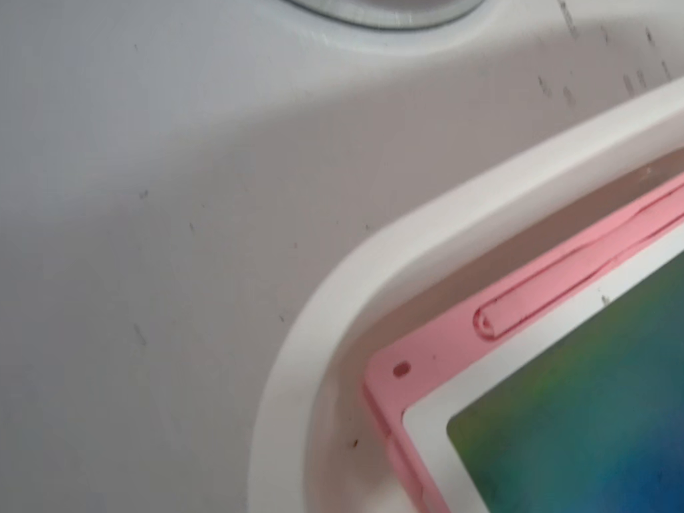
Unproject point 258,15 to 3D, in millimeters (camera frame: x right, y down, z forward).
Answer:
(-28, -86, 196)

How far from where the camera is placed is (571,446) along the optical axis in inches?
4.53

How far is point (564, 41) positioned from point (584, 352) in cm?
17.5

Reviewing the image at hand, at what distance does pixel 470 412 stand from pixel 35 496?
11.8 cm

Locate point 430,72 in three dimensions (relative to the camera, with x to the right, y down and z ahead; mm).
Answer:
(40, -76, 200)

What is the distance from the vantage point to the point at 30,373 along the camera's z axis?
0.497 feet

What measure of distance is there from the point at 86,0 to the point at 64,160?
55 millimetres

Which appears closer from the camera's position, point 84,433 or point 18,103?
point 84,433

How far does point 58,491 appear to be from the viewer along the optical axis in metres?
0.143

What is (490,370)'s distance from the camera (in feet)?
0.386

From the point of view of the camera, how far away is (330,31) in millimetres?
198

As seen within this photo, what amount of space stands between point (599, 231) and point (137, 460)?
6.10 inches

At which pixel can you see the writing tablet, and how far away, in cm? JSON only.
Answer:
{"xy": [624, 427], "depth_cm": 11.7}

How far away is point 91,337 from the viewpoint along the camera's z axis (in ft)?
0.512

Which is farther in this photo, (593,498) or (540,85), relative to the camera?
(540,85)

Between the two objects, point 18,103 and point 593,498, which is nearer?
point 593,498

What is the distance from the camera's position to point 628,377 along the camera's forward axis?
0.120 meters

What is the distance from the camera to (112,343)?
0.156 metres
